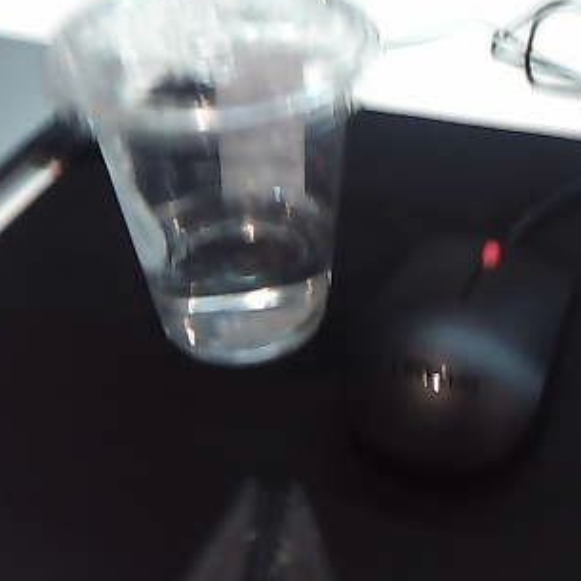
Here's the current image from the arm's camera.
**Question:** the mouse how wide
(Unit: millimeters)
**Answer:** Around 57 mm

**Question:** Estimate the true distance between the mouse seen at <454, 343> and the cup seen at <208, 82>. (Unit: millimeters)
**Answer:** Around 103 mm

